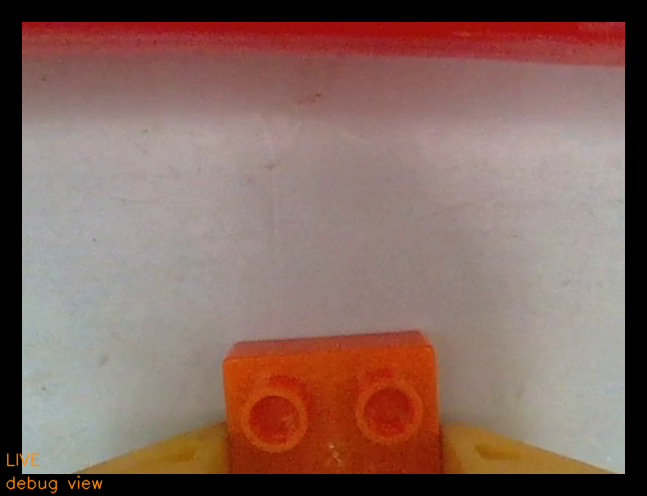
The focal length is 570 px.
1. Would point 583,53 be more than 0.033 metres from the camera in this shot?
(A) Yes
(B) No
A
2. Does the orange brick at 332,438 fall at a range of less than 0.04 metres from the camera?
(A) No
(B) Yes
A
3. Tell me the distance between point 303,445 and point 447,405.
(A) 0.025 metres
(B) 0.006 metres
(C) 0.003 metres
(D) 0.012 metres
A
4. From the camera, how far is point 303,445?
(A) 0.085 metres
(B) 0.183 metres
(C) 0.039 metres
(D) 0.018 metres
A
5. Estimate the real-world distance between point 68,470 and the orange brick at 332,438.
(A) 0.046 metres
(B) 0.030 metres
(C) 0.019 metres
A
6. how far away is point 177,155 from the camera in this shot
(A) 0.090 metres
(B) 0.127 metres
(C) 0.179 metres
A
